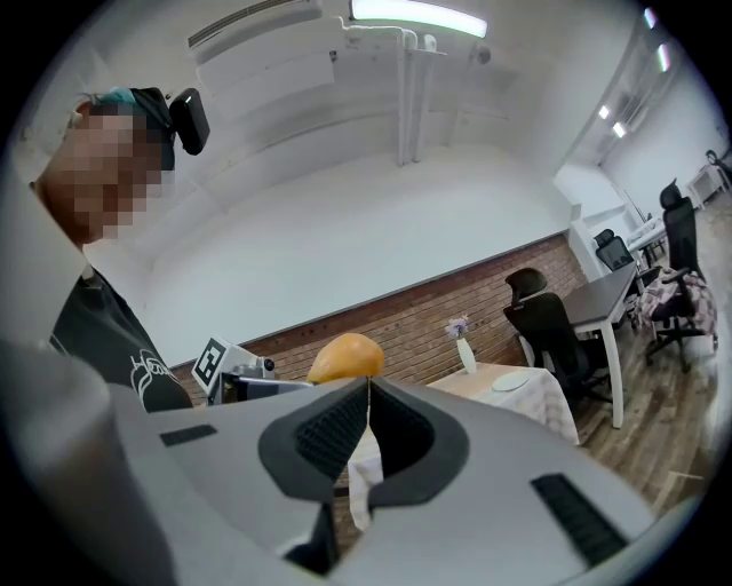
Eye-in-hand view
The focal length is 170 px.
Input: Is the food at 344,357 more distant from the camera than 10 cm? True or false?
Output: true
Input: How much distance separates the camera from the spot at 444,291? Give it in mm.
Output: 1374 mm
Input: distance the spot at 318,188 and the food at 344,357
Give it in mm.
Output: 1966 mm
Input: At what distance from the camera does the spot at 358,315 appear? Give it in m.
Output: 1.364 m
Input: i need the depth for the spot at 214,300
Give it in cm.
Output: 133.3 cm
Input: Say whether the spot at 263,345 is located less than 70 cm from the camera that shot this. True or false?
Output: false
